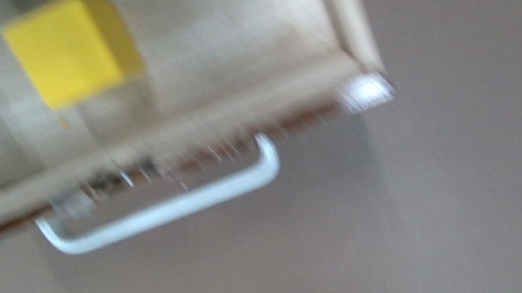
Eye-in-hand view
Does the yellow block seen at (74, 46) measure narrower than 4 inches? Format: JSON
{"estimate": true}
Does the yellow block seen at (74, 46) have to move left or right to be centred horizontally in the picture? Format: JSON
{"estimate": "right"}
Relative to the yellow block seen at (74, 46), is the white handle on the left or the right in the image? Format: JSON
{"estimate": "right"}
